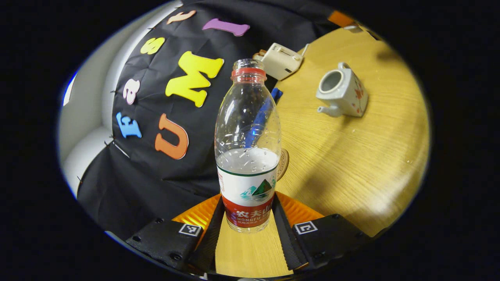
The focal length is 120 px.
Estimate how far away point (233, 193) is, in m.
0.101
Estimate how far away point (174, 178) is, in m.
0.778
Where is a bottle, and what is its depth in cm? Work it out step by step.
Pixel: (247, 143)
Edges: (214, 145), (280, 145)
Apparent span = 280 - 214 = 66 px
True span ≈ 5.5 cm
Distance = focal length · true span / apparent span = 120 · 5.5 / 66 = 10.0 cm
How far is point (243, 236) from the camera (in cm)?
24.9
